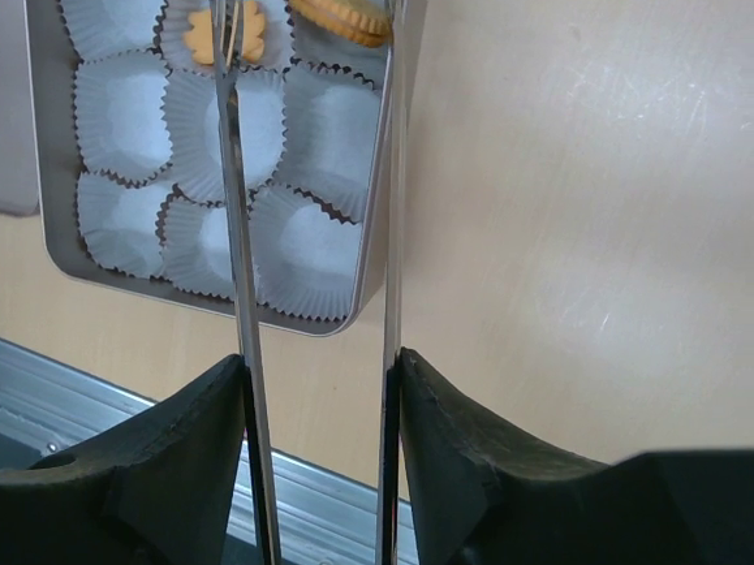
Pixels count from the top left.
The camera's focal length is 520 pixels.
How far in front of the end effector tip, along its axis, is the round orange cookie near (337, 12)?
(1) 32 centimeters (2) 16 centimeters
(2)

